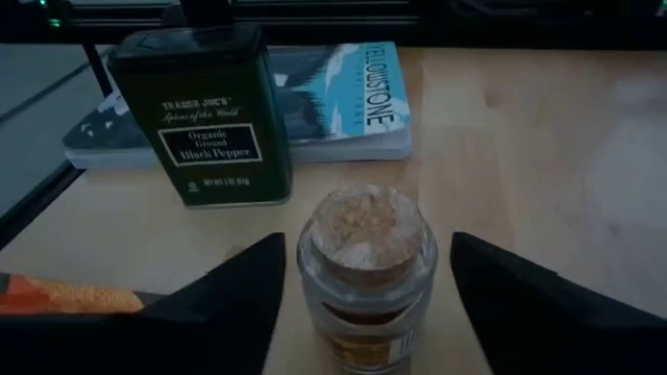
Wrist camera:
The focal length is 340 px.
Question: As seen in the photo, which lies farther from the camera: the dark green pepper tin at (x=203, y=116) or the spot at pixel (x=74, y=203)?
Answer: the spot at pixel (x=74, y=203)

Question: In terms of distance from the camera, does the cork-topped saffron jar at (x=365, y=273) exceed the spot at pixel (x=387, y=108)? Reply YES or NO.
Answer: NO

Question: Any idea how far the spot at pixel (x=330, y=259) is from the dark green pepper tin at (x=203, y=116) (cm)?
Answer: The distance is about 9.5 centimetres.

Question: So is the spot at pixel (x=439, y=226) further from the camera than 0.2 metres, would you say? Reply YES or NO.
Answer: NO

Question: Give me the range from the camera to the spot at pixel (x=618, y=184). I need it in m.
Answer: 0.171 metres from the camera.

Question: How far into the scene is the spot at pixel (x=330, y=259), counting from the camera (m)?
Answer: Looks like 0.083 metres.

